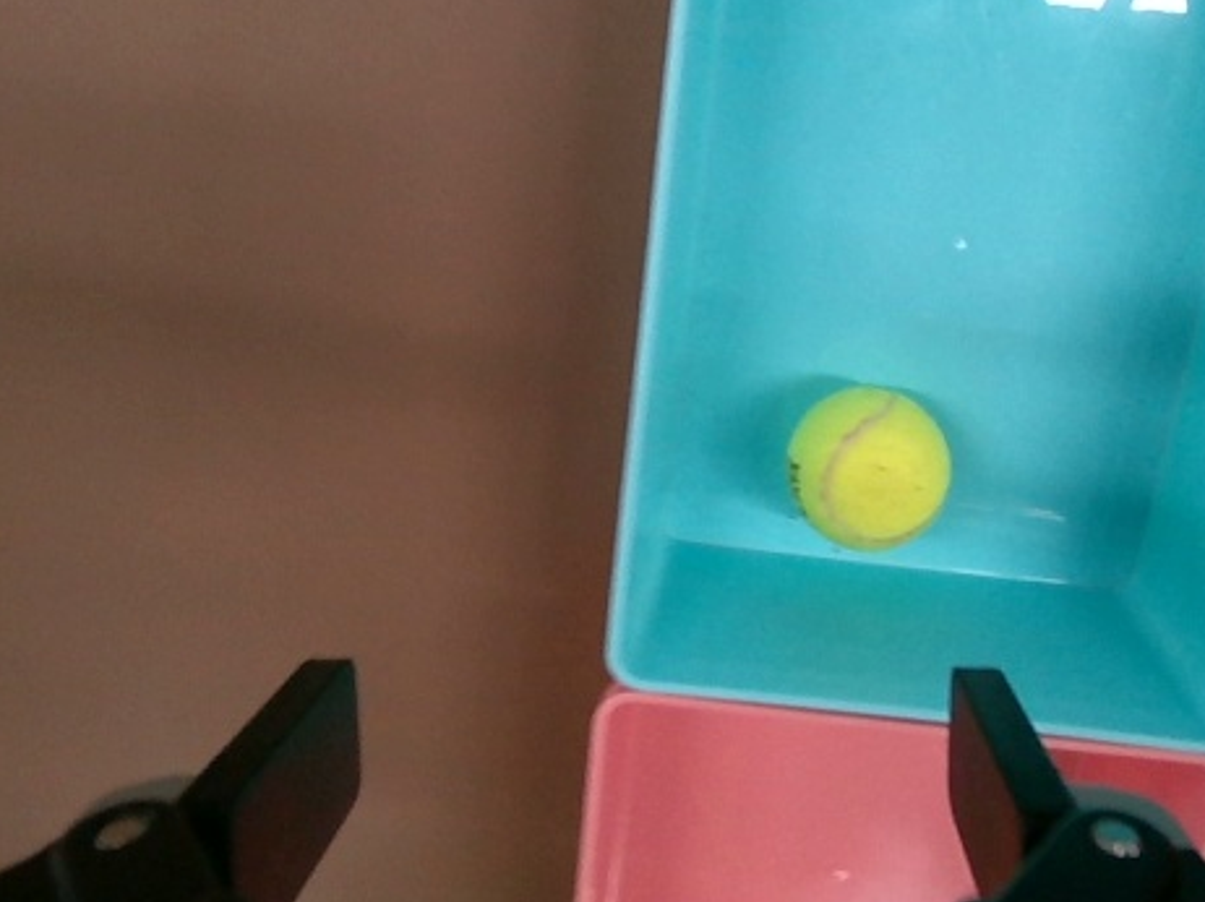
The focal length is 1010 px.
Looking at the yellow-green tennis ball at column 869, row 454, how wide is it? 2.5 inches
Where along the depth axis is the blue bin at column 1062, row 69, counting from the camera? 16.1 inches
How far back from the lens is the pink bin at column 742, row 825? 19.8 inches
